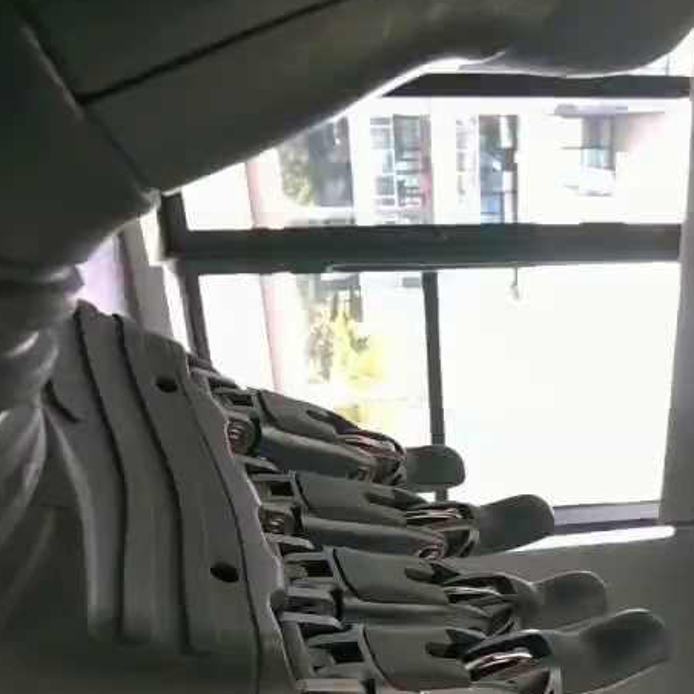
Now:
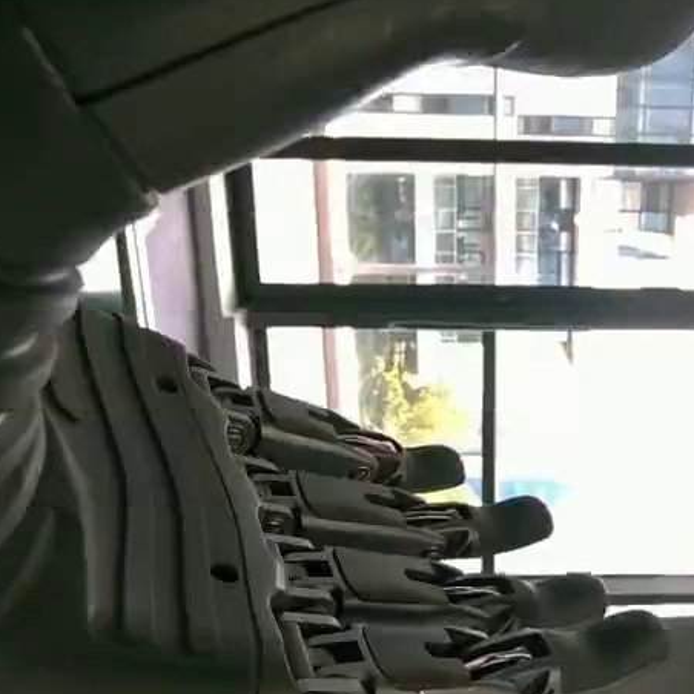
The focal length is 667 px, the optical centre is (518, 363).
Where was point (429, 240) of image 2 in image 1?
[367, 183]
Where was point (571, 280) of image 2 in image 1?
[515, 218]
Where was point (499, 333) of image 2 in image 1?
[441, 274]
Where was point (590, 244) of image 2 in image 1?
[532, 182]
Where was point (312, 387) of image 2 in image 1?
[254, 340]
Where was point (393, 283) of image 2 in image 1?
[331, 226]
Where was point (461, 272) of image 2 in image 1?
[401, 214]
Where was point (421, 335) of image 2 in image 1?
[364, 281]
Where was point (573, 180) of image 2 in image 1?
[513, 117]
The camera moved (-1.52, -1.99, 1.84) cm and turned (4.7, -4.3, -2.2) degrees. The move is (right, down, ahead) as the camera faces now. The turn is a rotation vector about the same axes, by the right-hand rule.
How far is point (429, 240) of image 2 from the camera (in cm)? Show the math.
Same point in image 1: (367, 183)
Lens distortion: small
With the camera's turn undone = (367, 183) rotated by (-4.7, 4.3, 2.2) degrees = (427, 238)
Parallax in x = 427 − 429 = -2 px, too small to triangulate
Depth by eye ≈ 249.9 cm
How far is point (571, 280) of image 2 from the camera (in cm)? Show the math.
Same point in image 1: (515, 218)
Lens distortion: small
With the camera's turn undone = (515, 218) rotated by (-4.7, 4.3, 2.2) degrees = (569, 275)
Parallax in y = 275 − 280 = -5 px, too small to triangulate
Depth by eye ≈ 255.1 cm
